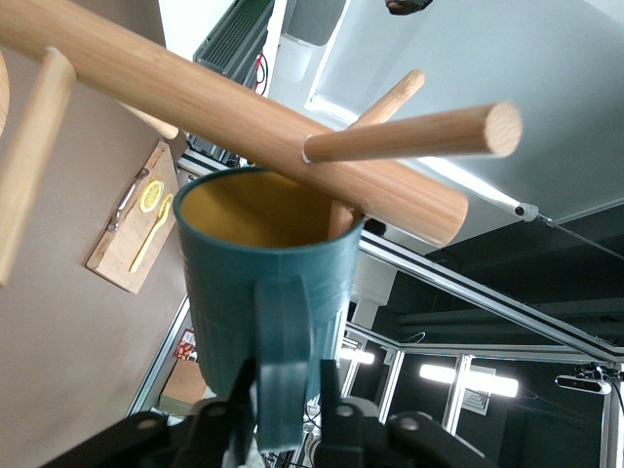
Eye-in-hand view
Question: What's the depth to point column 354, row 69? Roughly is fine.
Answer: It's about 274 centimeters away.

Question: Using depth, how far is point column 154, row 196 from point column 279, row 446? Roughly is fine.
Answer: Roughly 61 centimeters.

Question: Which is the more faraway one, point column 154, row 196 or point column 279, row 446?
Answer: I think point column 154, row 196.

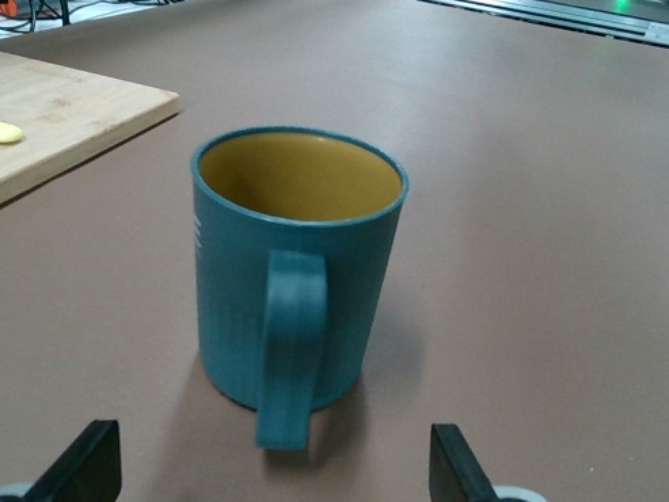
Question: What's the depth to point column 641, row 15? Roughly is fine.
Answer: It's about 176 centimeters away.

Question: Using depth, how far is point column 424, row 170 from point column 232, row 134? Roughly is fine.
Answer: Roughly 26 centimeters.

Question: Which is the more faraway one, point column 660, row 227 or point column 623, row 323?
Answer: I think point column 660, row 227.

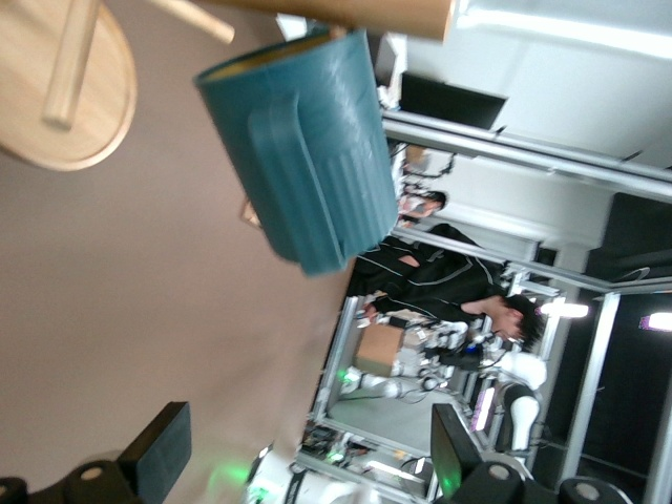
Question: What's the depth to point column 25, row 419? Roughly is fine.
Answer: It's about 37 centimeters away.

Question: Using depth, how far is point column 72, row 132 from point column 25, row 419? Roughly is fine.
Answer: Roughly 26 centimeters.

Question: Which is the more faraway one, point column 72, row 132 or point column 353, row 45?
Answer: I think point column 72, row 132.

